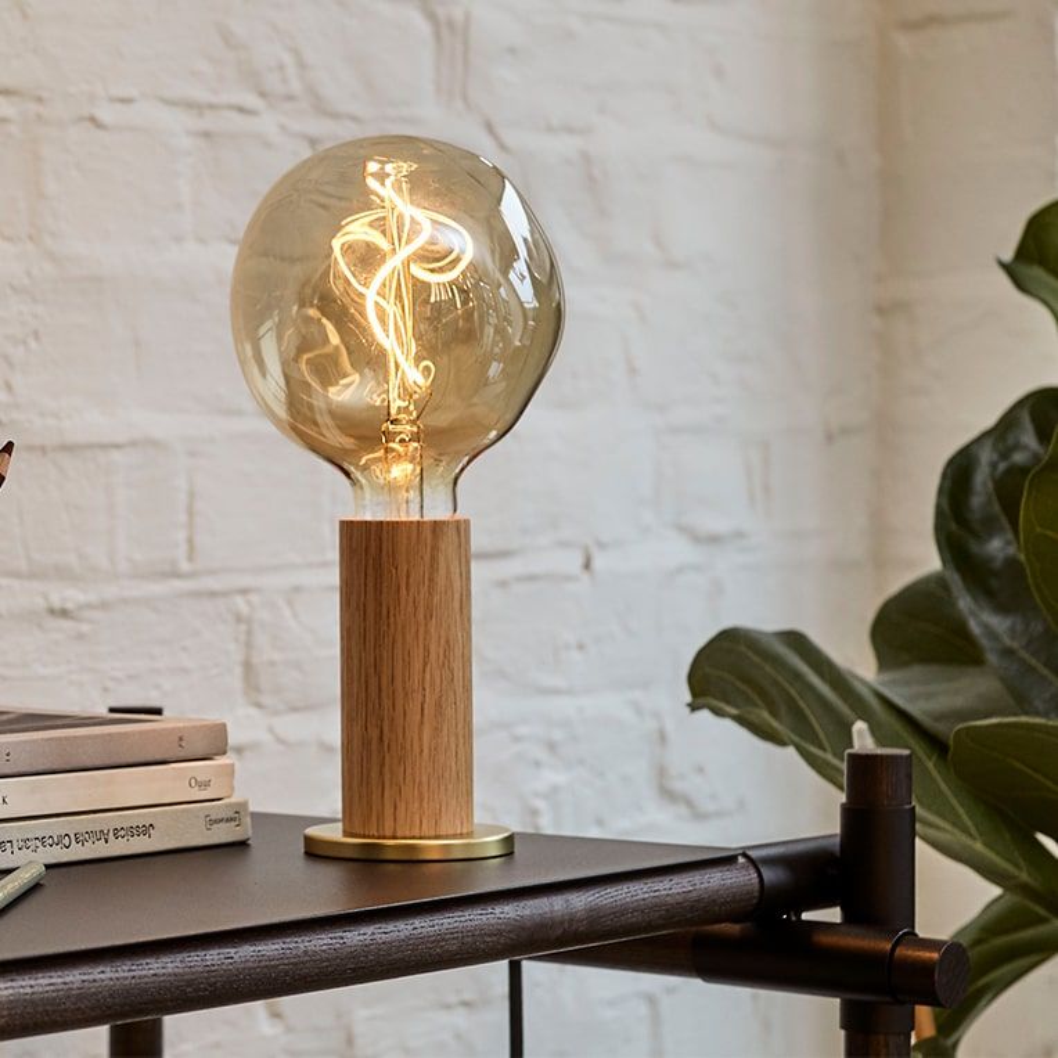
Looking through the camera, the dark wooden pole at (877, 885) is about 1.5 metres away.
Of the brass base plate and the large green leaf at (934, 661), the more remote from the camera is the large green leaf.
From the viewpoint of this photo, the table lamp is 1.4 metres away.
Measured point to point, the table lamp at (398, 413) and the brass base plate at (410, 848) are 0.2 metres apart.
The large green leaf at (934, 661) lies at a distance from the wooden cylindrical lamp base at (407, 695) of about 0.6 metres.
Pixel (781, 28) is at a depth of 2.4 metres.
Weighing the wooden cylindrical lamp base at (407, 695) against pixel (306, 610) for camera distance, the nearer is the wooden cylindrical lamp base at (407, 695).
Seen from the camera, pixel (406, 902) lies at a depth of 1.3 metres.
